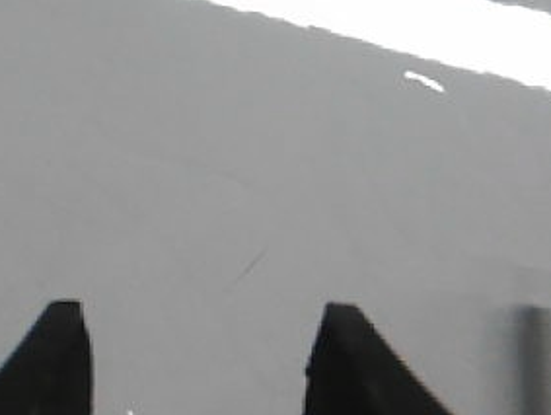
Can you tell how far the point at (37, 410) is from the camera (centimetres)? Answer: ~8.6 centimetres
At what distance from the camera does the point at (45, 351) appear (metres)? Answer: ~0.097 metres
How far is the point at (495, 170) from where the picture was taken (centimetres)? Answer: ~28.7 centimetres
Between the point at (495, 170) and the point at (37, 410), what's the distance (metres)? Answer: ~0.220 metres
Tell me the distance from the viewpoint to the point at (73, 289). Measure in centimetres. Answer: ~24.8 centimetres
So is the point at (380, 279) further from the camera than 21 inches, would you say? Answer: No
